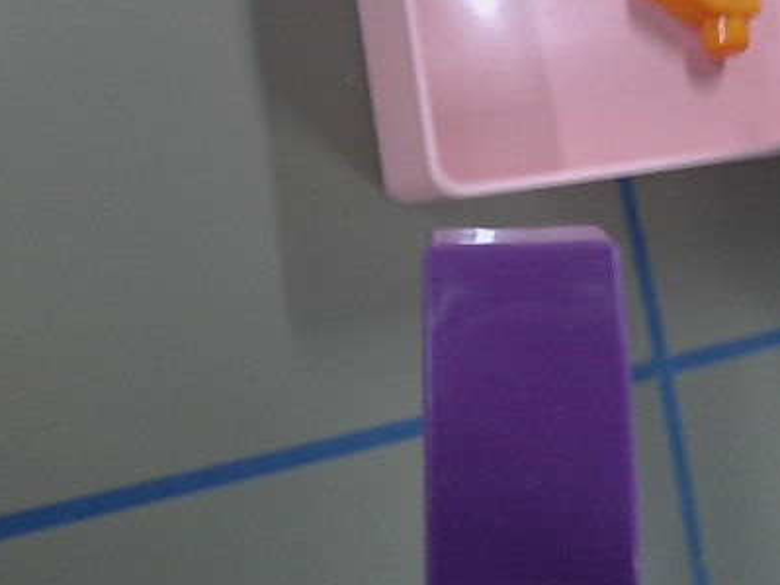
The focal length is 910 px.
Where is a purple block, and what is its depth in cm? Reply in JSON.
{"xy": [526, 349], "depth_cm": 13.6}
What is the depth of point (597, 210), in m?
0.506
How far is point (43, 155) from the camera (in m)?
0.413
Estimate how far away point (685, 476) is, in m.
0.499
